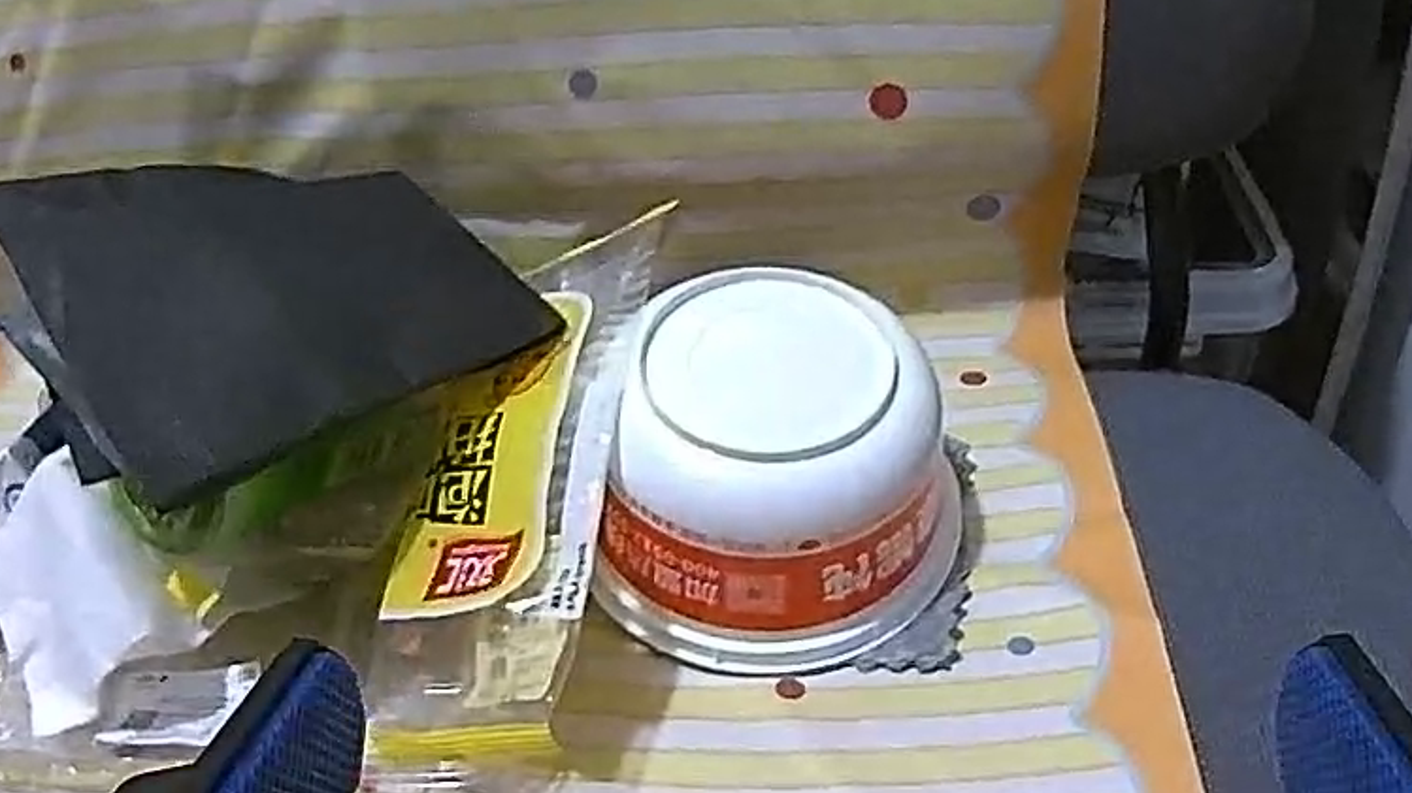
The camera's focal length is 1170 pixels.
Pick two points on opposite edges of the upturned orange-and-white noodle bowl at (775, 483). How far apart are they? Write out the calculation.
Actual size ≈ 13.9 cm
Edges: (774, 675), (803, 269)
Size in the image = √((803 − 774)² + (675 − 269)²) = 407 px
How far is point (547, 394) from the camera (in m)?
0.371
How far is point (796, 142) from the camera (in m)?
0.477
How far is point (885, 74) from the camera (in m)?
0.463
